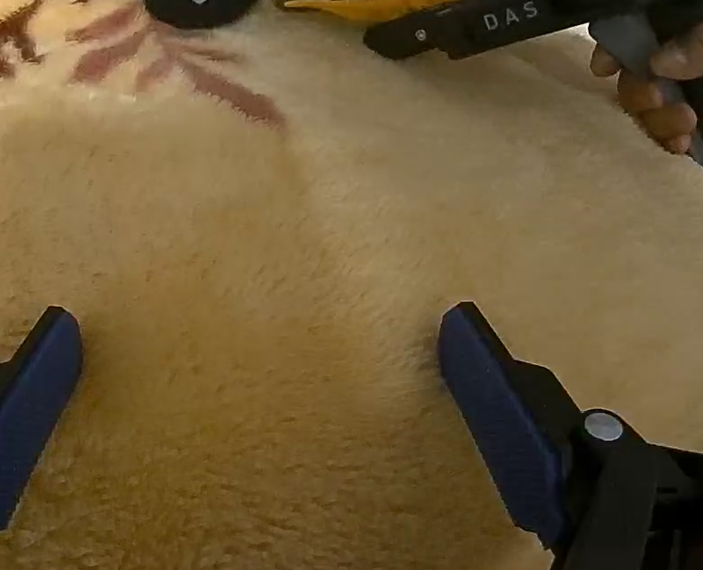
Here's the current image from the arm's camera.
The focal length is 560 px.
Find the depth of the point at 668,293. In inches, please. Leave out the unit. 6.5
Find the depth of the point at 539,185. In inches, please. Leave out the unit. 7.0
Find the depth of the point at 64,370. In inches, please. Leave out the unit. 3.7
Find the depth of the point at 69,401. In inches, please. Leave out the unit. 3.9
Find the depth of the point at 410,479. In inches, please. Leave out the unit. 4.4
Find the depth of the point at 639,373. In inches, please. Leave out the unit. 5.7
